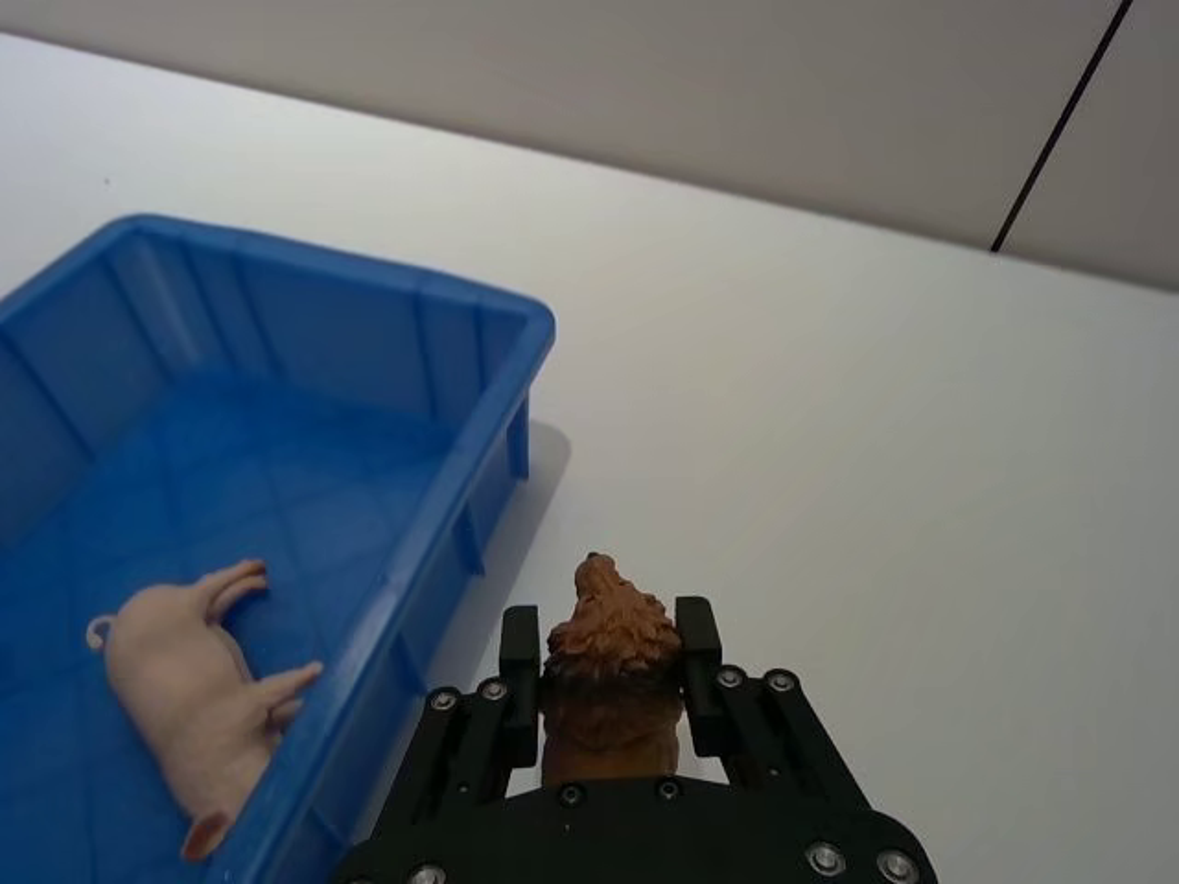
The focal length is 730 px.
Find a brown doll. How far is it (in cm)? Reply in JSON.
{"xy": [612, 704], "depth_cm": 15.8}
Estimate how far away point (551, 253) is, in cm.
39.9
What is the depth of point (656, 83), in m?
0.426
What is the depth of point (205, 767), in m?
0.189
